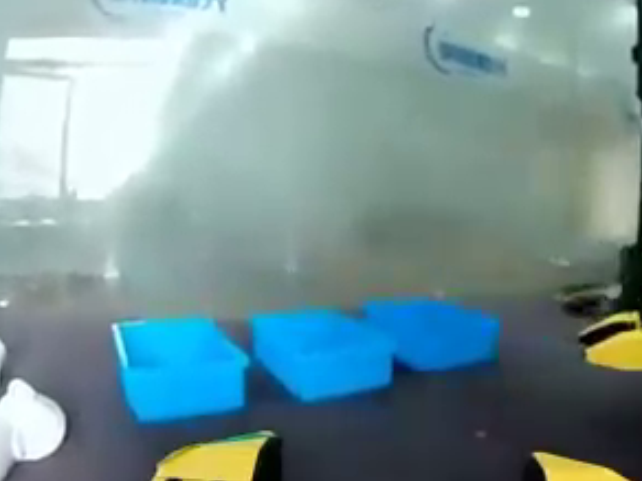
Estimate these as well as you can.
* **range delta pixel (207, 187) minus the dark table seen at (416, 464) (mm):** 380
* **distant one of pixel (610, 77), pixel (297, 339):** pixel (610, 77)
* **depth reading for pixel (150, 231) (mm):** 702
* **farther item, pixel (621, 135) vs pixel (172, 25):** pixel (621, 135)
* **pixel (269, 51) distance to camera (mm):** 750
